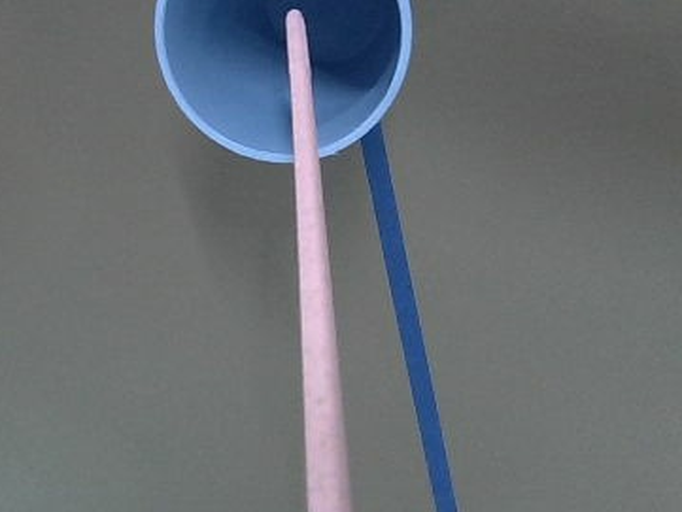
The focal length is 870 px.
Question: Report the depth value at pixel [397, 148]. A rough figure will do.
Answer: Roughly 37 centimeters.

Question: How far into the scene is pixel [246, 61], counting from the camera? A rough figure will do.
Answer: Roughly 33 centimeters.

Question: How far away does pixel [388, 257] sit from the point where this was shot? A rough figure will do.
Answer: Close to 39 centimeters.

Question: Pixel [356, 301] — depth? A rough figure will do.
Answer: Close to 40 centimeters.

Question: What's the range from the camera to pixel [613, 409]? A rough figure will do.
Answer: About 41 centimeters.

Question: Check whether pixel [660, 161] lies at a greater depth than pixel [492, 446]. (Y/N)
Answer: N

